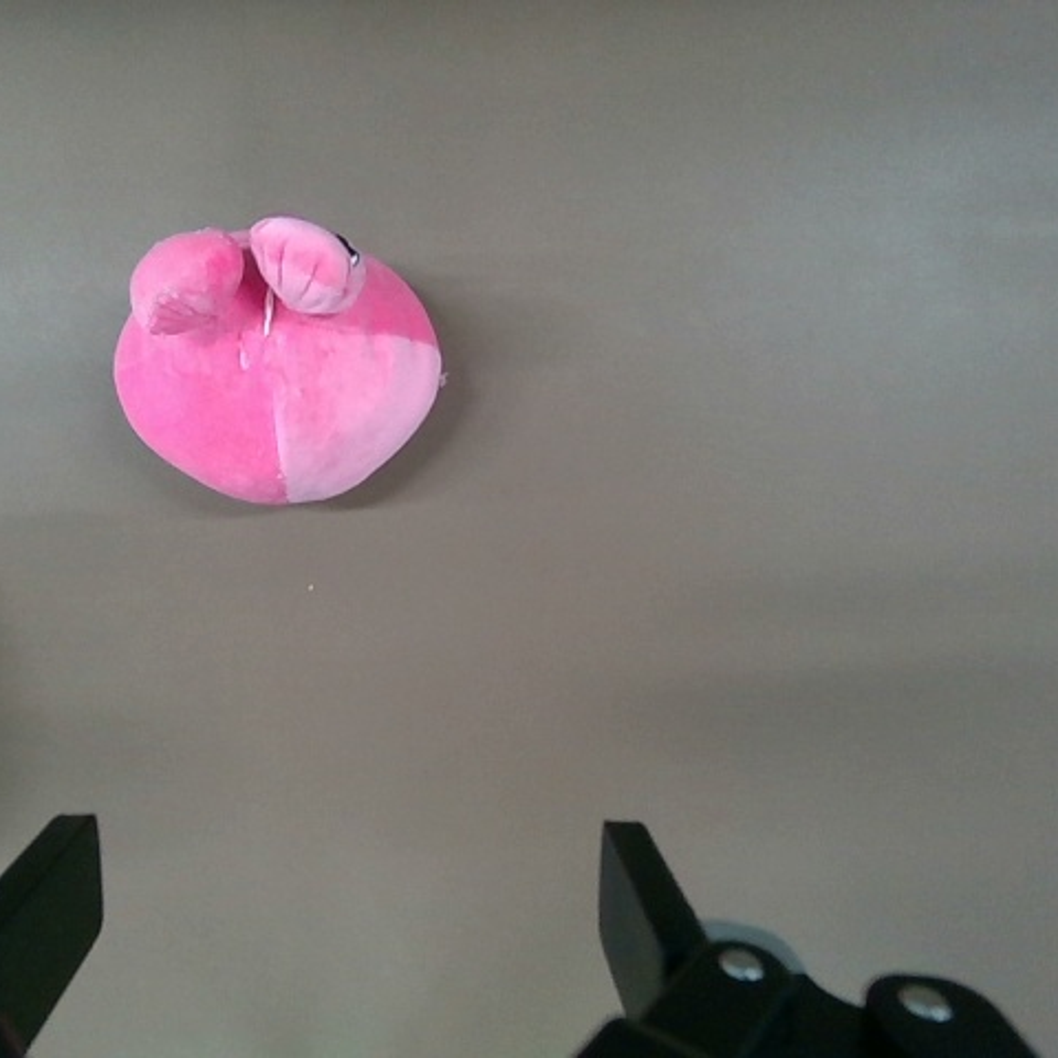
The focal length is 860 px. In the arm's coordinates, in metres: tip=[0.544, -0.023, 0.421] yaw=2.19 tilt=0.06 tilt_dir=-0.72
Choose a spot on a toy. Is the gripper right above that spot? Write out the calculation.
Toy: pixel (274, 353)
Going straight down, the gripper lands at: (431, 539)
Gap right in the picture ≈ -0.072 m
Gap up in the picture ≈ 0.114 m
Picture right, in the arm's axes = (cos(yaw), sin(yaw)) = (cos(2.19), sin(2.19)) = (-0.580, 0.814)
Picture up, in the arm's axes = (-sin(yaw), cos(yaw)) = (-0.814, -0.580)
Move = gap right * picture right + gap up * picture up = -0.072 * (-0.580, 0.814) + 0.114 * (-0.814, -0.580) = (-0.051, -0.125) m
New position = tip + move = (0.544, -0.023) + (-0.051, -0.125) = (0.493, -0.148) m
Distance to move = sqrt((-0.051)^2 + (-0.125)^2) = 0.135 m
Lined up (within 0.02 m)? 0.135 >= 0.02, so no
